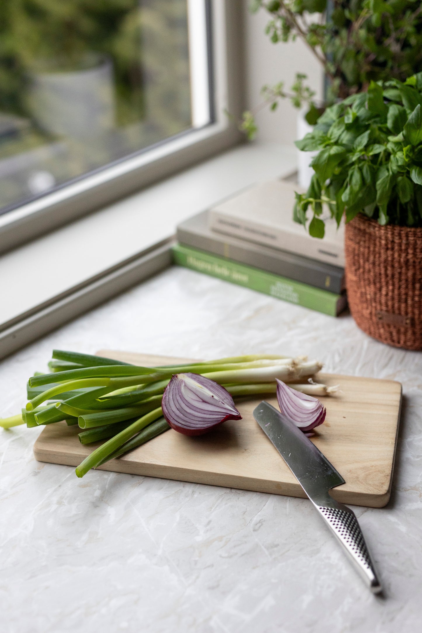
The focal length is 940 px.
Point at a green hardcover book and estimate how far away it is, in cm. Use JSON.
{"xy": [260, 280], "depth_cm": 121.1}
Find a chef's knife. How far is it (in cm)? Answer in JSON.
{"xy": [318, 485], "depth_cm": 87.9}
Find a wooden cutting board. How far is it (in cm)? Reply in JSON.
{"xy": [253, 451], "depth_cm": 92.6}
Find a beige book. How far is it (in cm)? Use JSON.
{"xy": [276, 222], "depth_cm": 118.2}
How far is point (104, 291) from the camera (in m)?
1.217
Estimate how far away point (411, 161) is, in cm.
92.6
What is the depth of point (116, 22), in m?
1.581
